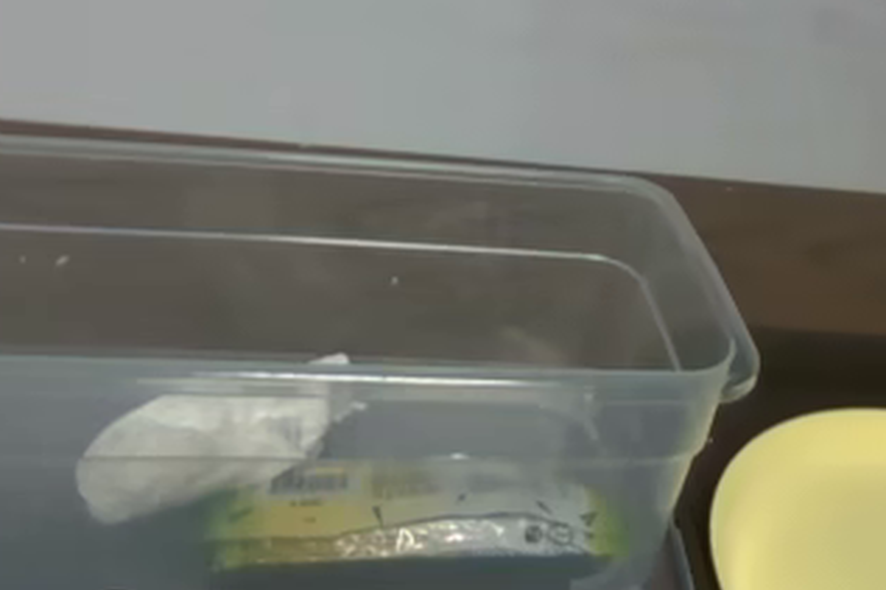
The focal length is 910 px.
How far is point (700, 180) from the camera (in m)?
0.626
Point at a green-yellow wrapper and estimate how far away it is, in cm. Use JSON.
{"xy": [429, 524], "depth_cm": 27.7}
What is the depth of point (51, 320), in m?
0.353
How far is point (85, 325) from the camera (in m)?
0.357
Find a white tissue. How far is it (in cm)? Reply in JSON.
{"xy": [199, 454], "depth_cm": 24.7}
